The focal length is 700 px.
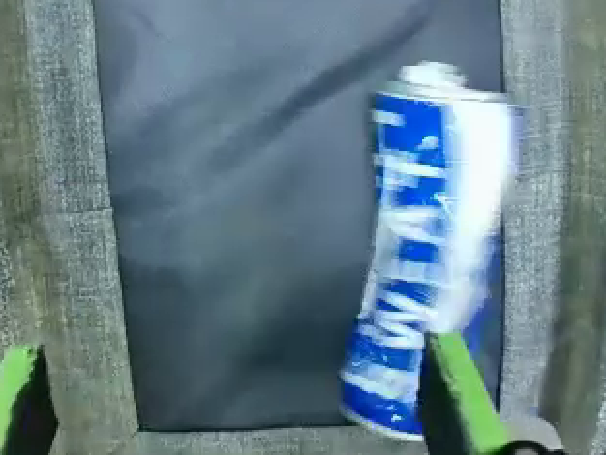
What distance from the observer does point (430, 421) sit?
0.135 metres

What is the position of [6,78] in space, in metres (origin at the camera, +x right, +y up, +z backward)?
(-0.109, 0.054, -0.238)

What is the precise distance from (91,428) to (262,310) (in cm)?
9.3

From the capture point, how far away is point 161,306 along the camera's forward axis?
0.935 feet

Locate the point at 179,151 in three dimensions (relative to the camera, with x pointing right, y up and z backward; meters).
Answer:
(-0.048, 0.029, -0.269)

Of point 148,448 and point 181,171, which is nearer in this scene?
point 181,171

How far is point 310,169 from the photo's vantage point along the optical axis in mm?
273

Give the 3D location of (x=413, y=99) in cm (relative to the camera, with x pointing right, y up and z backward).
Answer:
(4.0, 4.5, -24.6)

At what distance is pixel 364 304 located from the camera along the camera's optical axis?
286 millimetres

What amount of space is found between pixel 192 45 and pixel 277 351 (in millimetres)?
130

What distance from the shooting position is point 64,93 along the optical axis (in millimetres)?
259

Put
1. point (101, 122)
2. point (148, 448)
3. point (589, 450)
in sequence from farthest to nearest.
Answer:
point (148, 448), point (101, 122), point (589, 450)

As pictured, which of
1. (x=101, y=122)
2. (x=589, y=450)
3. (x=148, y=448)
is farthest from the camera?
(x=148, y=448)

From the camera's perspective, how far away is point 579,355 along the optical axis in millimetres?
253

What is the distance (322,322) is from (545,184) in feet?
0.350

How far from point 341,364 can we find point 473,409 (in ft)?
0.588

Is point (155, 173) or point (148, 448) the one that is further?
point (148, 448)

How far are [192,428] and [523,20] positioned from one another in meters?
0.220

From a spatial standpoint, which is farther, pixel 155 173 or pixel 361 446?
pixel 361 446

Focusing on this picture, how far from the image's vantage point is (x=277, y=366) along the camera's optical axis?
0.293 meters

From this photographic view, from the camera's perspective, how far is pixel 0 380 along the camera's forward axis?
0.122 m

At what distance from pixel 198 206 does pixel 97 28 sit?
0.266 feet

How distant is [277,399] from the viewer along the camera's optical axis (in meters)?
0.297
